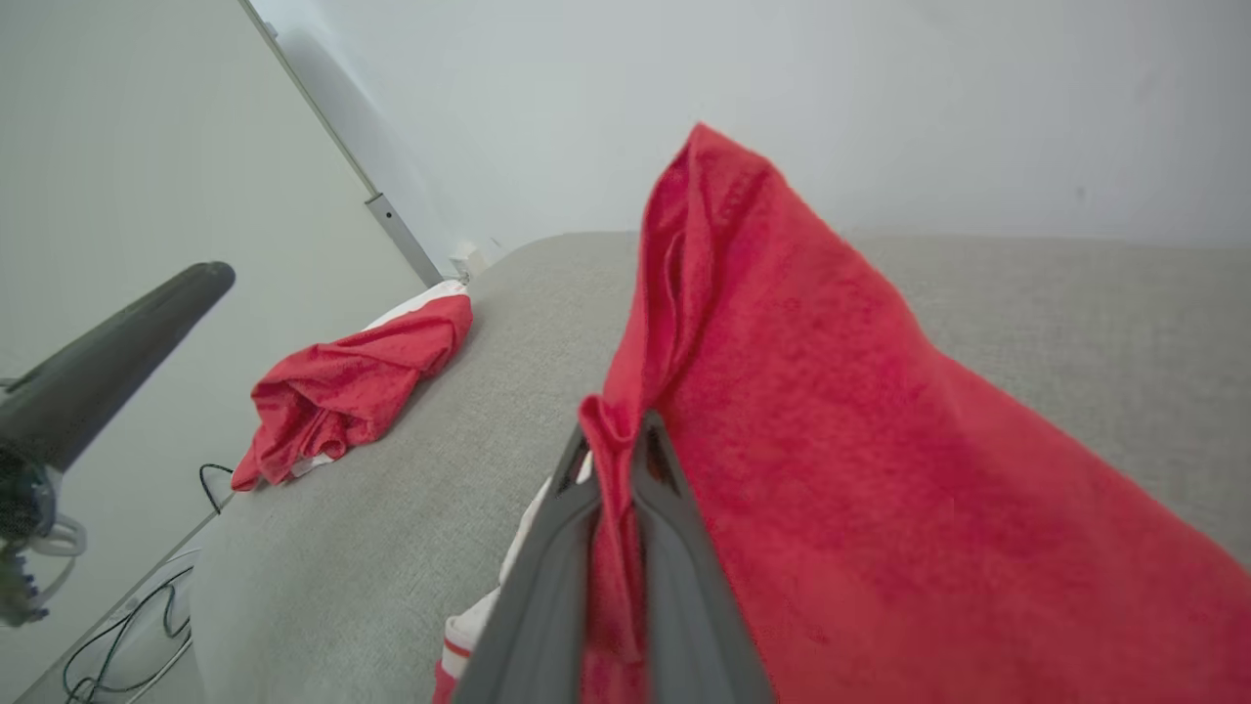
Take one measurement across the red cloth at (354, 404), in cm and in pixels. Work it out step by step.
Real span ≈ 8.1 cm
Edge pixels: (330, 343), (370, 441)
Span in pixels = √((370 - 330)² + (441 - 343)²) = 106 px
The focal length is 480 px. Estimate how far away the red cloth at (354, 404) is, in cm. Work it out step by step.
Depth = focal length × real span / span in pixels = 480 × 8.1 / 106 = 36.7 cm
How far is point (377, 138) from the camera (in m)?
1.10
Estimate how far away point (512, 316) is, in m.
0.42
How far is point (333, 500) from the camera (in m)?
0.33
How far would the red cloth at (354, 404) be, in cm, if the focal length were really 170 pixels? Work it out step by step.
Depth = focal length × real span / span in pixels = 170 × 8.1 / 106 = 13.0 cm
